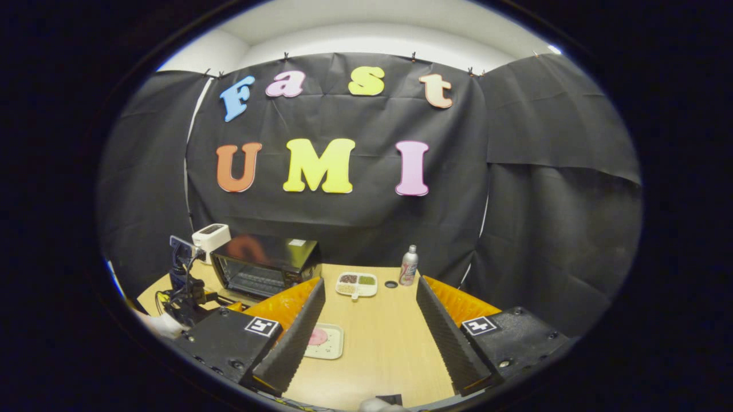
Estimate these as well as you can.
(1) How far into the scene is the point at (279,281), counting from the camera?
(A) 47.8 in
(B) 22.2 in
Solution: B
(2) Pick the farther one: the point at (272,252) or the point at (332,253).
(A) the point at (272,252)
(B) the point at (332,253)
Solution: B
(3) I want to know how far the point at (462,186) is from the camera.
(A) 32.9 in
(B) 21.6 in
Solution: A
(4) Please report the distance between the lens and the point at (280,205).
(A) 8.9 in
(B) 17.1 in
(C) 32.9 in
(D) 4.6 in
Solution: C
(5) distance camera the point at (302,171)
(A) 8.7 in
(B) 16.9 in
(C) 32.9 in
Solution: C
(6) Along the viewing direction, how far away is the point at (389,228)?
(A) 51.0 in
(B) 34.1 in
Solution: B
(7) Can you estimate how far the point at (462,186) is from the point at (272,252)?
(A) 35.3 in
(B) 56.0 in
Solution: A
